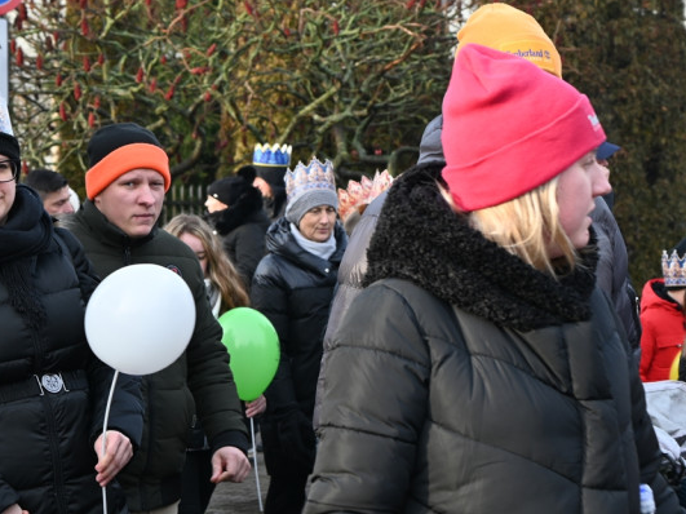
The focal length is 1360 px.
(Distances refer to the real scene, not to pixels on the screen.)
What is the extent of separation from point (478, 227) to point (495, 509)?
0.53m

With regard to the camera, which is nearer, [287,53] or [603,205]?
[603,205]

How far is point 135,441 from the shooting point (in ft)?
12.9

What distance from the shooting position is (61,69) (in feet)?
42.7

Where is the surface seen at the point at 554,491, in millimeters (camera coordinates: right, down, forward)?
(370, 409, 2399)

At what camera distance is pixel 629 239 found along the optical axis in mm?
14166

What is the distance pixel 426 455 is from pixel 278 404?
4.62 meters

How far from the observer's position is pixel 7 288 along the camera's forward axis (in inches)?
151

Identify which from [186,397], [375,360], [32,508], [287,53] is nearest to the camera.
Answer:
[375,360]

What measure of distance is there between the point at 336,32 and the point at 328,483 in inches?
401

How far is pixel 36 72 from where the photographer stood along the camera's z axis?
13.4 meters

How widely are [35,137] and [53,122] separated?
0.24m

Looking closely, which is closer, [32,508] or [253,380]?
[32,508]

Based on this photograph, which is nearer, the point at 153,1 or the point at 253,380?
the point at 253,380

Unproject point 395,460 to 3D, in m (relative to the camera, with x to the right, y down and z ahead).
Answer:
(0.09, 0.36, 2.41)

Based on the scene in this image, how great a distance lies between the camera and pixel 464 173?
259cm

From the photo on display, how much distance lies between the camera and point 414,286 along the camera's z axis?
2498 millimetres

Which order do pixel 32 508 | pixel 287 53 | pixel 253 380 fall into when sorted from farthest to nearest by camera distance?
pixel 287 53 > pixel 253 380 > pixel 32 508

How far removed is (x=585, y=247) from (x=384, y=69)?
10380 millimetres

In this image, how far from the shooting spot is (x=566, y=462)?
95.4 inches

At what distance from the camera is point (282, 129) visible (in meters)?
13.5

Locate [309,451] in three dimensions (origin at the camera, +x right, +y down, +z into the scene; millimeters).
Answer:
(-171, 988, 6965)

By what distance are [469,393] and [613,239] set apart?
73.8 inches
